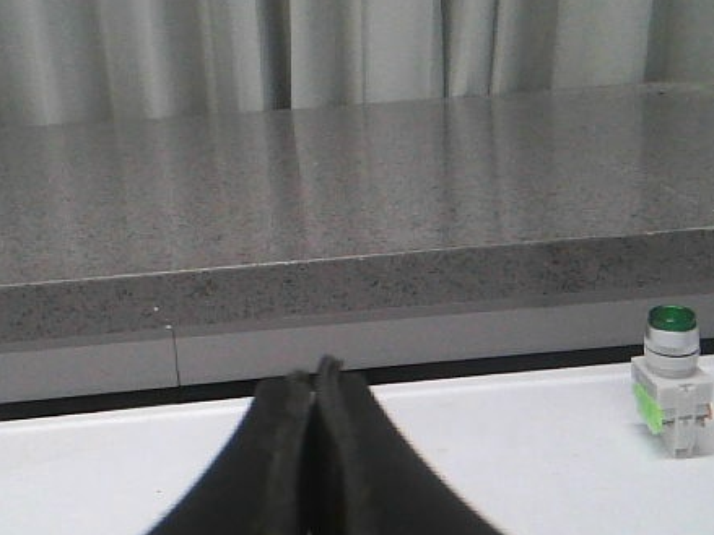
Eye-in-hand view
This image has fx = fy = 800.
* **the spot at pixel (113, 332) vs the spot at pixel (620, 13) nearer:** spot at pixel (113, 332)
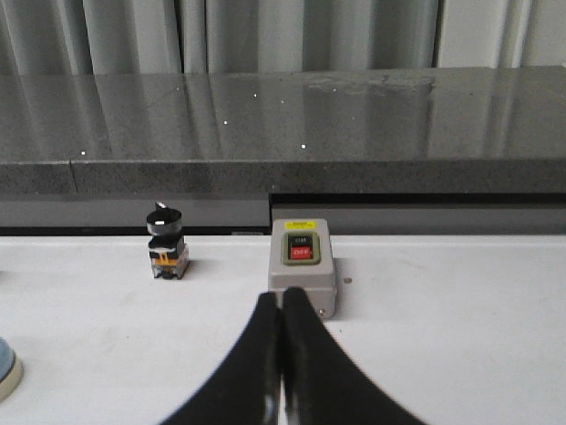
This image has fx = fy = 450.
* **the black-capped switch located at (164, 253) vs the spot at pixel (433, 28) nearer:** black-capped switch located at (164, 253)
